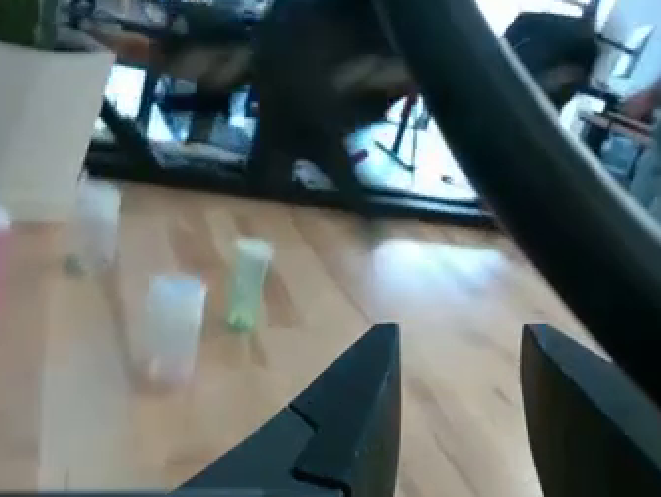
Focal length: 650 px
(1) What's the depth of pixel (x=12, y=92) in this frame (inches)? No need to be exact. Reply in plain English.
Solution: In this image, the depth of pixel (x=12, y=92) is roughly 20 in.
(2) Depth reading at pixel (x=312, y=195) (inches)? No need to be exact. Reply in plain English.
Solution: The camera depth at pixel (x=312, y=195) is 31 in.
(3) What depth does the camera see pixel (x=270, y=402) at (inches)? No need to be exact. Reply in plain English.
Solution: The distance from the camera to pixel (x=270, y=402) is 16 in.
